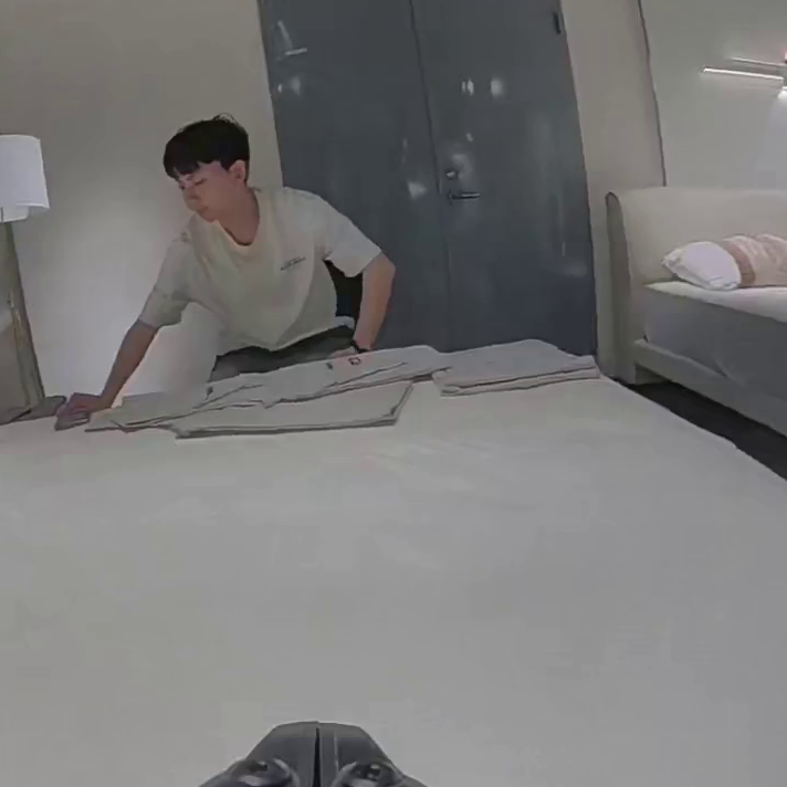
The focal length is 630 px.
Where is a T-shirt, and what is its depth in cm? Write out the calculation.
Location: (271, 292)
Endpoints: (176, 237), (335, 302)
Span in the image = √((335 - 176)² + (302 - 237)²) = 172 px
Actual span ≈ 47.5 cm
Depth = focal length · actual span / span in the image = 630 · 47.5 / 172 = 174.0 cm
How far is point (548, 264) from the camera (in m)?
2.863
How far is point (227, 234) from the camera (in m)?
1.524
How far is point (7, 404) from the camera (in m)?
2.572
